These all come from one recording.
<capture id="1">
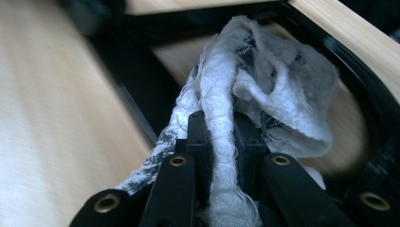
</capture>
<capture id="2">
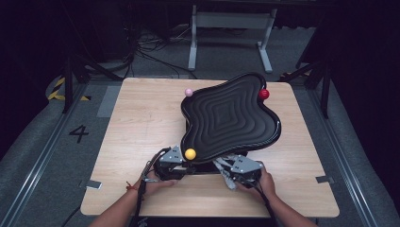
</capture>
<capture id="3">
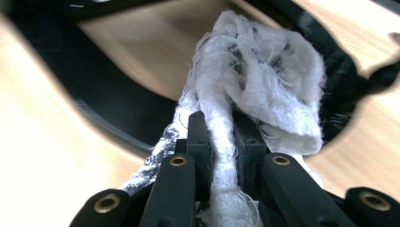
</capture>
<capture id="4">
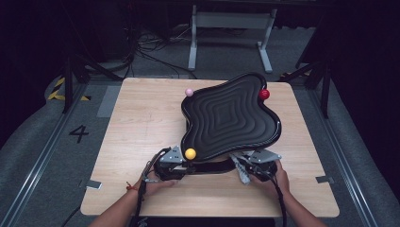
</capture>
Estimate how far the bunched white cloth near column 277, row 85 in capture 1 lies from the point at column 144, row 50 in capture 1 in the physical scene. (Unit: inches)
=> 4.6 inches or so.
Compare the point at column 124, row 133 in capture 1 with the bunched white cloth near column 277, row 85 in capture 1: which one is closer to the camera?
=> The bunched white cloth near column 277, row 85 in capture 1 is closer to the camera.
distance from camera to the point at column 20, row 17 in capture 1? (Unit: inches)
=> That's 5.9 inches.
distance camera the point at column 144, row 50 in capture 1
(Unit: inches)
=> It's roughly 6.6 inches from the lens.
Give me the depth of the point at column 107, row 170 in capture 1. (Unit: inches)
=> 4.2 inches or so.
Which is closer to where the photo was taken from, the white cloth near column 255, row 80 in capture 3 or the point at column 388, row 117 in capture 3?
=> The white cloth near column 255, row 80 in capture 3, by the look of it.
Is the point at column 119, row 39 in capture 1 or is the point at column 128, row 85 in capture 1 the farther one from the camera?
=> The point at column 119, row 39 in capture 1 lies farther out.
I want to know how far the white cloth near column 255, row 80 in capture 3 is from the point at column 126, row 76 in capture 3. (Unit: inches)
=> Roughly 3.9 inches in a straight line.
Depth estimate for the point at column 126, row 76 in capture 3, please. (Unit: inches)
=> Estimated at 5.9 inches.
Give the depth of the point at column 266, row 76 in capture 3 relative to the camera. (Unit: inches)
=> The point at column 266, row 76 in capture 3 sits about 3.7 inches away.
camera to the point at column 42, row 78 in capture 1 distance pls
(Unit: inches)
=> It's about 5.0 inches away.
